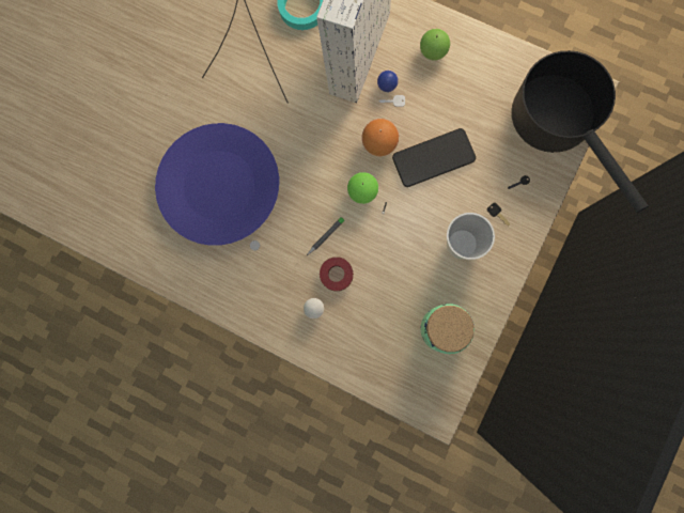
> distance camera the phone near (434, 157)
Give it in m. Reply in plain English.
As far as I can tell, the phone near (434, 157) is 1.143 meters from the camera.
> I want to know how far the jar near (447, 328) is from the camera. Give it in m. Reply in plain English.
The photo places the jar near (447, 328) at a depth of 1.004 meters.
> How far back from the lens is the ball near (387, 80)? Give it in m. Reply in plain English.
The distance between the camera and the ball near (387, 80) comes out to 1.135 meters.
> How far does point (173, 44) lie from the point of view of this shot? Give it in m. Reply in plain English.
In this image, the depth of point (173, 44) is roughly 1.212 meters.
